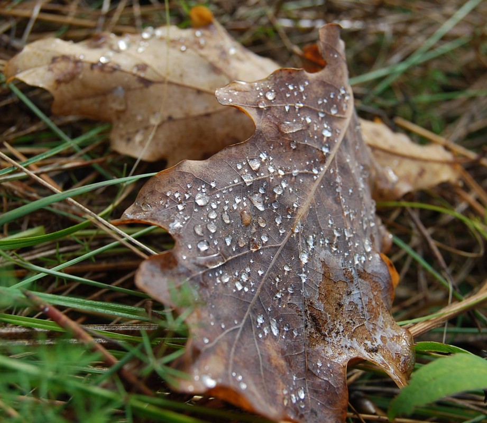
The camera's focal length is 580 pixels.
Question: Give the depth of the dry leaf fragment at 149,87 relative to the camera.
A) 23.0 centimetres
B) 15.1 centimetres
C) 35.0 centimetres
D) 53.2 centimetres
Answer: B

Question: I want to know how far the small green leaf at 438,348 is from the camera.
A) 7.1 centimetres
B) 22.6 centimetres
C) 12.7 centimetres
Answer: C

